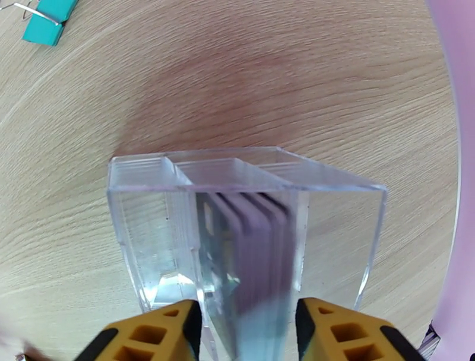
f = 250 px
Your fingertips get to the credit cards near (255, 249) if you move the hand 0 centimetres to the right, 3 centimetres up and 0 centimetres forward.
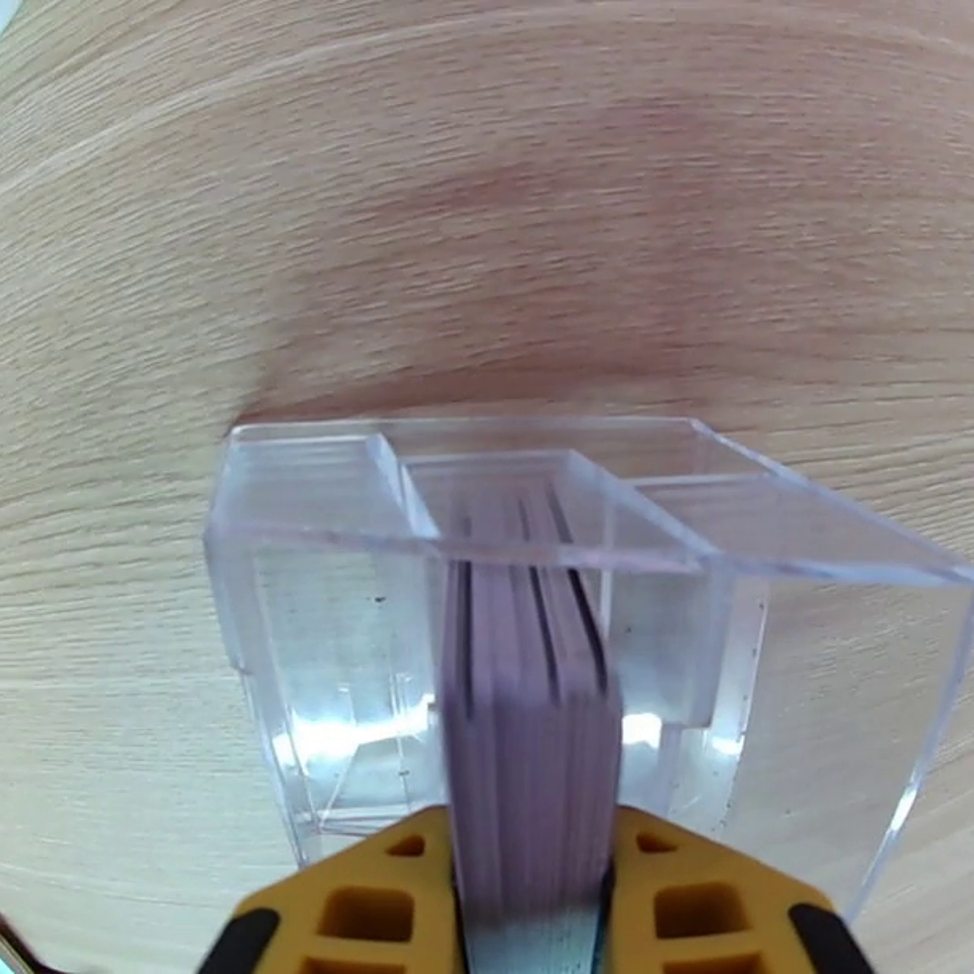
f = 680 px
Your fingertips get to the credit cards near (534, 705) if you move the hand 0 centimetres to the left, 4 centimetres up and 1 centimetre back.
